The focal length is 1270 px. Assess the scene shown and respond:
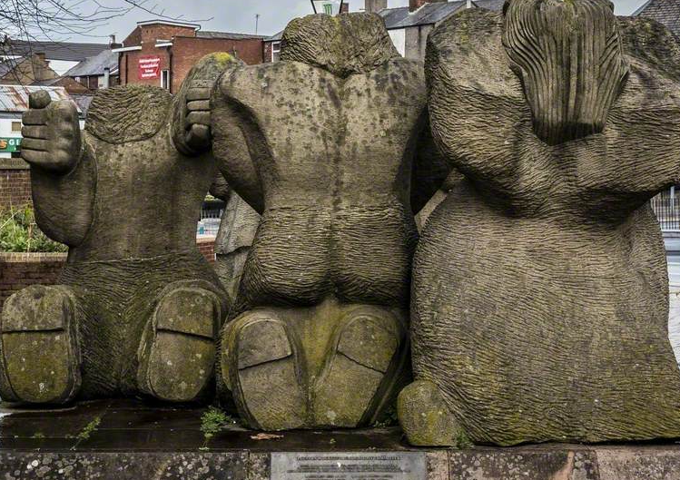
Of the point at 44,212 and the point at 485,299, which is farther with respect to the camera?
the point at 44,212

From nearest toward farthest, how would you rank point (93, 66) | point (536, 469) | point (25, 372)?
1. point (536, 469)
2. point (25, 372)
3. point (93, 66)

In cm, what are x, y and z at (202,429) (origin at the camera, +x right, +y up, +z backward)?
(-65, -90, -600)

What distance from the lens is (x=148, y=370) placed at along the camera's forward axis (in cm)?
656

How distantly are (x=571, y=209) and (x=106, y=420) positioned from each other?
8.22ft

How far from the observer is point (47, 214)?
6969 mm

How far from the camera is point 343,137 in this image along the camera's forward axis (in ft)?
20.3

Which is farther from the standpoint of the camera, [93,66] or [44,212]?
[93,66]

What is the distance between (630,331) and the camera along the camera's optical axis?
5.67m

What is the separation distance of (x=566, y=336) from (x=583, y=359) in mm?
131

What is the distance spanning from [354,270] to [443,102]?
3.26 ft

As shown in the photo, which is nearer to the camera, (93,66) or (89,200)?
(89,200)

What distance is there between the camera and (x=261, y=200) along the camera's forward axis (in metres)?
6.55

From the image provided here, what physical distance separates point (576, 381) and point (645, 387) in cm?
32

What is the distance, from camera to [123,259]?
702 centimetres

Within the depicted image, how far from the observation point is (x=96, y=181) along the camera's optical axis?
7.03 metres

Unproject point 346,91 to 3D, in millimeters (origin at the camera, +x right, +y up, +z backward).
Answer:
(31, 729, -6220)

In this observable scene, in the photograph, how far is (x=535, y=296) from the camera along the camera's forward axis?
5.62m

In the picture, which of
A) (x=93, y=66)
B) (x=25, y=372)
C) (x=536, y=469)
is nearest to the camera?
(x=536, y=469)

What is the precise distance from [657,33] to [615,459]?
1.97 meters

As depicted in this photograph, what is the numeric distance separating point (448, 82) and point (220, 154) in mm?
1416

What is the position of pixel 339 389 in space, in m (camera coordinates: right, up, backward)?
(0.00, -0.71, -5.96)

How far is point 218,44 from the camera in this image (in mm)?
62215
